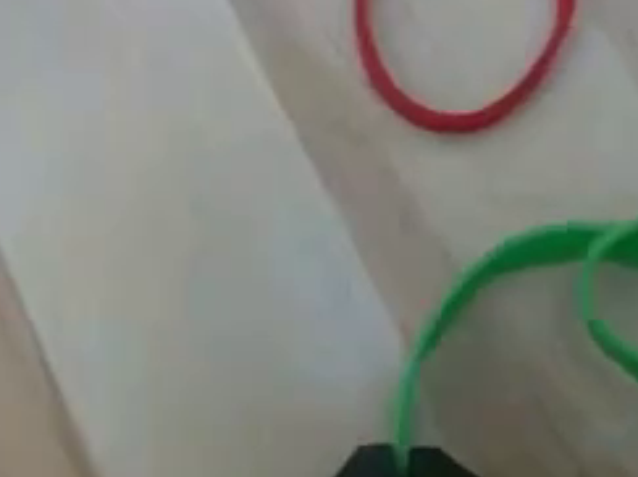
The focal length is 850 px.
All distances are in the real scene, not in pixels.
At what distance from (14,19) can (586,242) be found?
0.261ft

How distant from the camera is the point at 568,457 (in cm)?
10.1

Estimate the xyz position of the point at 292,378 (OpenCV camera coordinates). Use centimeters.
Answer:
(-0.3, 1.7, 10.4)

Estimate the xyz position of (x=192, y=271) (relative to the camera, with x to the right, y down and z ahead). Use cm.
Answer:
(-1.6, 0.4, 10.7)

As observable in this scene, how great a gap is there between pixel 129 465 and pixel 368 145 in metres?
0.05

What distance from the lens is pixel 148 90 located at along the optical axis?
11.3cm

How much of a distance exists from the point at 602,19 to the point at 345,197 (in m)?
0.04

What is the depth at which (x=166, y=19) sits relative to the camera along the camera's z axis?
116 mm

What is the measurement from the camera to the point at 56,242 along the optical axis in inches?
4.27

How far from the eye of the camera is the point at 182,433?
102mm

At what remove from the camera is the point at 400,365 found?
0.341ft

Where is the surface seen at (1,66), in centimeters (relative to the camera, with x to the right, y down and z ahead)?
(-4.2, -2.2, 11.4)

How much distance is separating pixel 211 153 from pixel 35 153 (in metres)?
0.02

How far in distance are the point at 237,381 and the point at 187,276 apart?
0.58 inches

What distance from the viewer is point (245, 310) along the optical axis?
106 millimetres

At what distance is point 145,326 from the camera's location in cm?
10.6

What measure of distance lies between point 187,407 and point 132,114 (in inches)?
1.52

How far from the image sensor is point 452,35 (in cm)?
11.5
